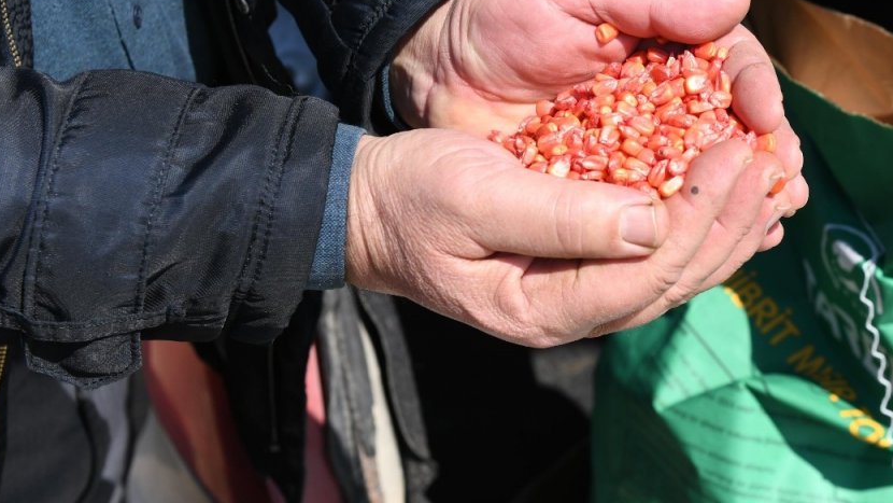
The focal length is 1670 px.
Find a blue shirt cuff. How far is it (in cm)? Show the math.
Location: (335, 213)
Opposite edges: (325, 288), (346, 124)
Span in pixels = sqrt((346 - 325)^2 + (288 - 124)^2) = 165 px
True span ≈ 6.2 cm
Depth = focal length * true span / span in pixels = 1670 * 6.2 / 165 = 62.8 cm
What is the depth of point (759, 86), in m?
0.692
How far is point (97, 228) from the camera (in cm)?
58.0
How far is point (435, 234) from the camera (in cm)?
63.3
